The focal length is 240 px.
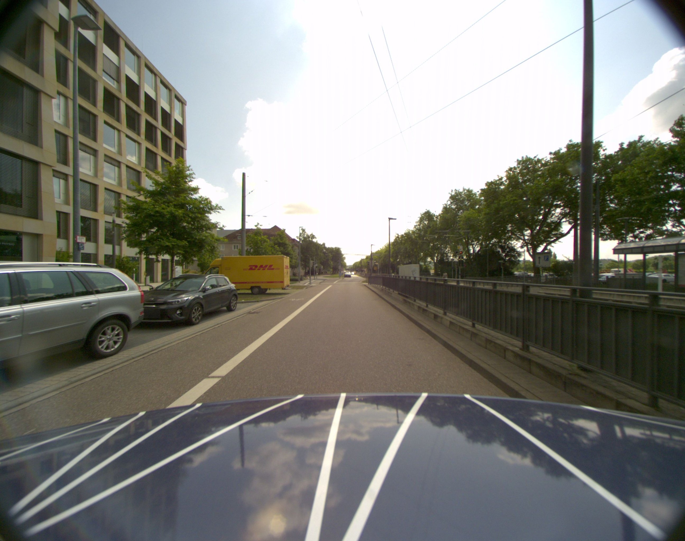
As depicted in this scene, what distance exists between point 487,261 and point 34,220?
5225cm

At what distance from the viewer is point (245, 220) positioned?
2361 centimetres

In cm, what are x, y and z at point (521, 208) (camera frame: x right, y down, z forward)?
(2095, -762, 2844)

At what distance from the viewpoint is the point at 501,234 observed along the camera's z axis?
31180 millimetres

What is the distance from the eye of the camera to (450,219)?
4587 cm

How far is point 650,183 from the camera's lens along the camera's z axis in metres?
18.1

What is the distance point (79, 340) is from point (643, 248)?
22.5 meters

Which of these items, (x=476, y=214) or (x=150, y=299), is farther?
(x=476, y=214)

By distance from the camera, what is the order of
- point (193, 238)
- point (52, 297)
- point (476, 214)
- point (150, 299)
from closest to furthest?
point (52, 297), point (150, 299), point (193, 238), point (476, 214)

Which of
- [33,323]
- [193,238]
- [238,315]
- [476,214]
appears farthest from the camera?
[476,214]

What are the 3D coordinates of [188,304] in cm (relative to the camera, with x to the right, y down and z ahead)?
(-454, 93, 704)

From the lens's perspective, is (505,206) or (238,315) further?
(505,206)

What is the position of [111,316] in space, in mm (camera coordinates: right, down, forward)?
(-4431, 814, 4579)

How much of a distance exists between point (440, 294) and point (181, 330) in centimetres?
760

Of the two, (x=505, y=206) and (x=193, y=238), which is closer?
(x=193, y=238)

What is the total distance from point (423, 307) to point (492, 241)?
4033cm

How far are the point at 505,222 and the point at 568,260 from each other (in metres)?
8.31

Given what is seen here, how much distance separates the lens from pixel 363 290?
20521mm

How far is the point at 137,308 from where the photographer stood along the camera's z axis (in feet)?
17.2

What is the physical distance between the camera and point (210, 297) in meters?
8.17

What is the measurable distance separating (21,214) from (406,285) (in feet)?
62.2

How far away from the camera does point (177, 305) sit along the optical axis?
6.85 m

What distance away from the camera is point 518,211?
28266 mm
